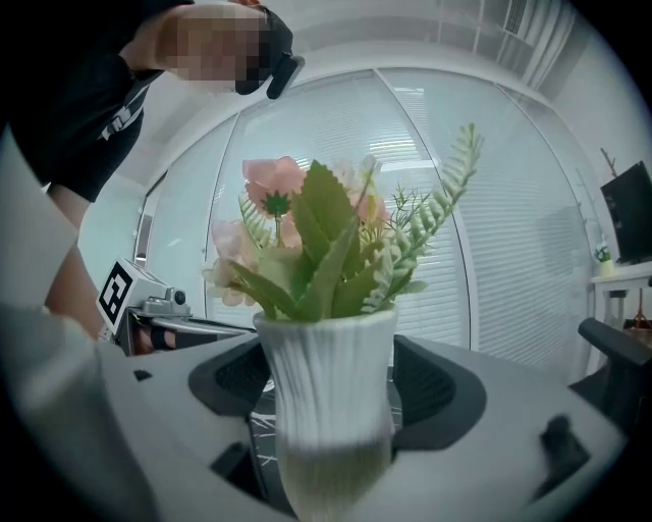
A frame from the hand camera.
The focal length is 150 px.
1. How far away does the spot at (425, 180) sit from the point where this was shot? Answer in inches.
About 18.9 inches from the camera.
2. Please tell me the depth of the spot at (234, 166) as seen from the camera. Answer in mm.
Approximately 752 millimeters.
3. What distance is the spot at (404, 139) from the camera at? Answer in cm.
I'd estimate 51.9 centimeters.
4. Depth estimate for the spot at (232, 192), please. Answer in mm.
About 718 millimeters from the camera.
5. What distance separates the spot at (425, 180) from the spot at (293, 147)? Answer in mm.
Close to 625 millimeters.
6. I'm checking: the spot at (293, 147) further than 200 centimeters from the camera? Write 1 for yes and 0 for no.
0
